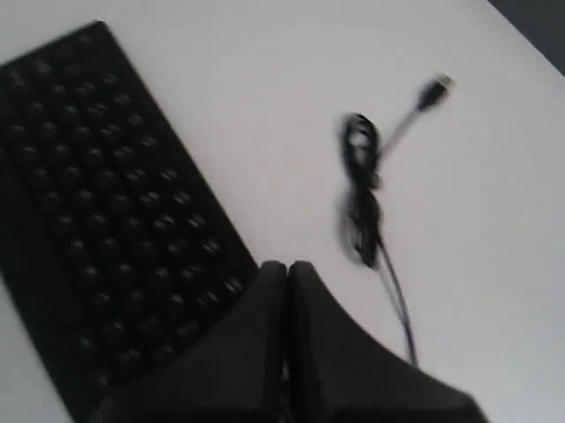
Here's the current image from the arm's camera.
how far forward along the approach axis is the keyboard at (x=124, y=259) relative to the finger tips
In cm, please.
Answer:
approximately 15.3 centimetres
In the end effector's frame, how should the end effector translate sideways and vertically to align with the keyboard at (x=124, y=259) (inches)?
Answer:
left 4.0 inches and down 2.6 inches
